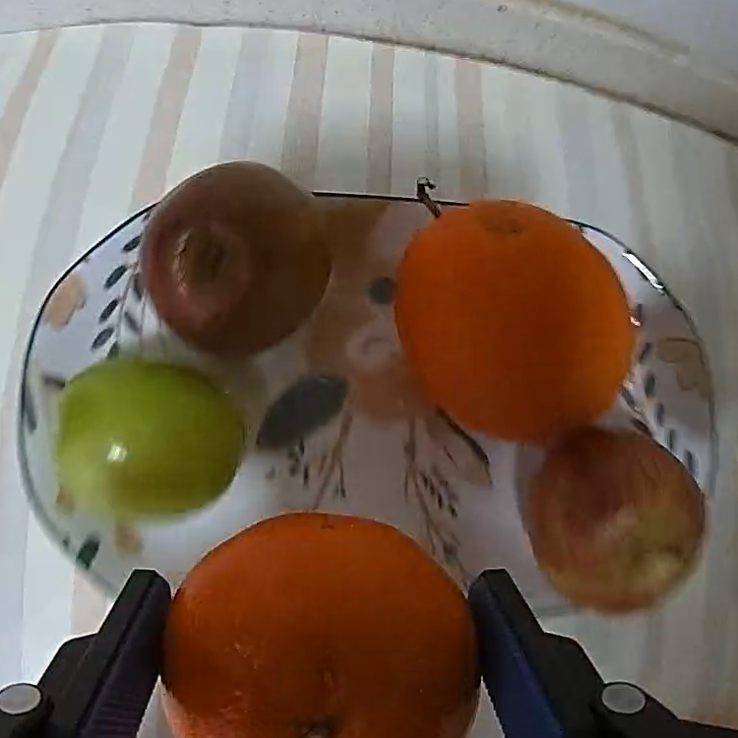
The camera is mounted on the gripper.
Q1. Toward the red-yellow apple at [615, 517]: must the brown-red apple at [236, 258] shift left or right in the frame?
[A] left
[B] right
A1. B

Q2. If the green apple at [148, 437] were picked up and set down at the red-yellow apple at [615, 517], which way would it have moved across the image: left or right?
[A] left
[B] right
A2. B

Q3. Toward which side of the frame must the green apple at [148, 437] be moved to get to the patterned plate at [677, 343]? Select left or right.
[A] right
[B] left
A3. A

